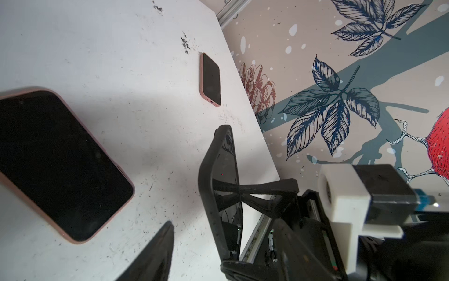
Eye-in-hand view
Trimming a strip off just one side edge, which side, left or right, would you crop to cut out the pink-cased phone at column 59, row 230 but keep the bare phone at column 209, row 69?
left
If a point cloud filter discards everything beyond a cutoff distance, which of the pink-cased phone at column 59, row 230 or the bare phone at column 209, row 69 could survive while the other is cut?
the pink-cased phone
If the screen darkens row by row starting at the bottom, which of the bare phone at column 209, row 69 or the pink-cased phone at column 59, row 230 goes dark first?
the pink-cased phone
Does the bare phone at column 209, row 69 fail to be farther from the lens than the pink-cased phone at column 59, row 230?
no
To give the pink-cased phone at column 59, row 230 more sideways clearance from the bare phone at column 209, row 69, which way should the pink-cased phone at column 59, row 230 be slid in the image, left or right?
left
